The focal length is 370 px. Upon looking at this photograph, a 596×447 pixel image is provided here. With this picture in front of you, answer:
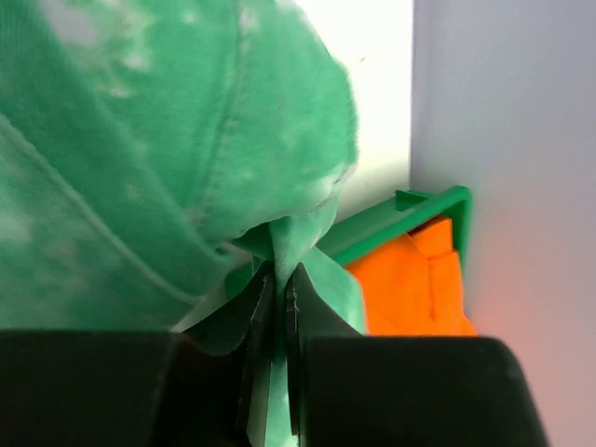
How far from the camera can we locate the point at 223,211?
0.12 m

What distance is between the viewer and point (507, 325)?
36.3cm

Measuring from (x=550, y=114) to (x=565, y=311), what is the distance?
0.17 meters

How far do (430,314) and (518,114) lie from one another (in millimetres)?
178

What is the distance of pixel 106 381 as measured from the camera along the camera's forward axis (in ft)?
0.10

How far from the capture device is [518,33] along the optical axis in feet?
0.88

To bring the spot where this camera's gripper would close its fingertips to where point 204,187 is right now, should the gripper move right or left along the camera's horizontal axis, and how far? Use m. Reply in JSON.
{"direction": "left", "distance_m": 0.026}

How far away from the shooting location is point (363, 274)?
26.3 cm

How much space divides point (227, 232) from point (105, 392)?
0.10 metres

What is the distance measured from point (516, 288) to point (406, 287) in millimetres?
133

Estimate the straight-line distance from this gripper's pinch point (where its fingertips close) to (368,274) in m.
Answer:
0.13

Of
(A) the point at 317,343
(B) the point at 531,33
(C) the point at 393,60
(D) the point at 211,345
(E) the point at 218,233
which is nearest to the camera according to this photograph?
(A) the point at 317,343

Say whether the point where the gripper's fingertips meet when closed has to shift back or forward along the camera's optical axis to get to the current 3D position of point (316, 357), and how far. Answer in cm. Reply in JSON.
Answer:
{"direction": "back", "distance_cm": 10.8}

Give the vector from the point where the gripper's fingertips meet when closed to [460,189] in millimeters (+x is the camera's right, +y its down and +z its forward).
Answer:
(153, -52, 179)

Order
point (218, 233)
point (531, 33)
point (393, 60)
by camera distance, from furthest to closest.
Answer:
1. point (393, 60)
2. point (531, 33)
3. point (218, 233)

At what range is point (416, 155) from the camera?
367 mm

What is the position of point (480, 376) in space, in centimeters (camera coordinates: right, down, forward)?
(1.6, 1.3, 3.2)

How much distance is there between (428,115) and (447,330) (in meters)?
0.20

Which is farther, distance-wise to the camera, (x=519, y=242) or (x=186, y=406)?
(x=519, y=242)

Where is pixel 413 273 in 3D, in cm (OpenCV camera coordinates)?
(9.3, 3.6, 29.5)

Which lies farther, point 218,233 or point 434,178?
point 434,178

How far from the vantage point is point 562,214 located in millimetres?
289

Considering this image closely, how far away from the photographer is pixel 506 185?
12.45 inches

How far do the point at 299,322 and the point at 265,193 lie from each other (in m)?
0.06

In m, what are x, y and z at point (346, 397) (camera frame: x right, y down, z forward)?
(0.005, 0.017, 0.037)

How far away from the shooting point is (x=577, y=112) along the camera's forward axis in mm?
257

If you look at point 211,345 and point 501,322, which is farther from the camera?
point 501,322
